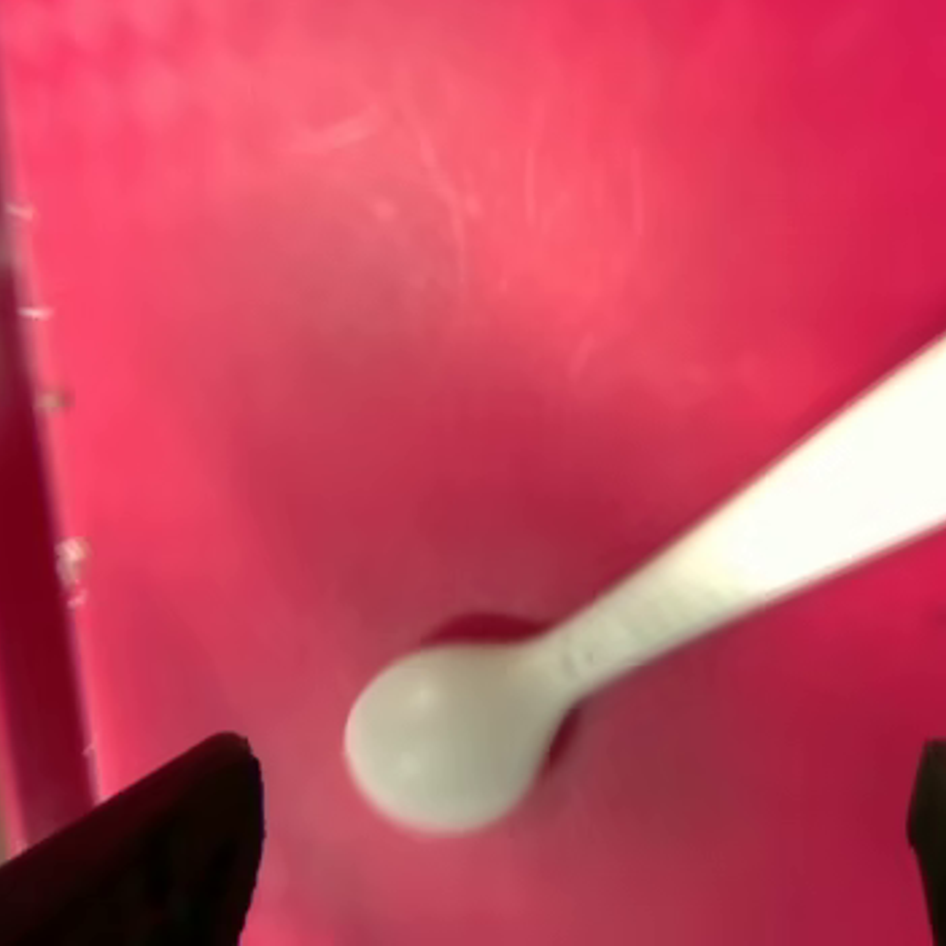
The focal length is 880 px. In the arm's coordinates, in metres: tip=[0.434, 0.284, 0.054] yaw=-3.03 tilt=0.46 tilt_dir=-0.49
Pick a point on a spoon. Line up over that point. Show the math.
Spoon: pixel (755, 559)
Spot straight below the gripper: (705, 623)
Error right in the picture ≈ 0.008 m
Error up in the picture ≈ 0.012 m
Picture right, in the arm's axes = (cos(yaw), sin(yaw)) = (cos(-3.03), sin(-3.03)) = (-0.994, -0.111)
Picture up, in the arm's axes = (-sin(yaw), cos(yaw)) = (0.111, -0.994)
Move = error right * picture right + error up * picture up = 0.008 * (-0.994, -0.111) + 0.012 * (0.111, -0.994) = (-0.007, -0.013) m
New position = tip + move = (0.434, 0.284) + (-0.007, -0.013) = (0.427, 0.271) m
Distance to move = sqrt((-0.007)^2 + (-0.013)^2) = 0.015 m
Lined up already (within 0.02 m)? 0.015 < 0.02, so yes
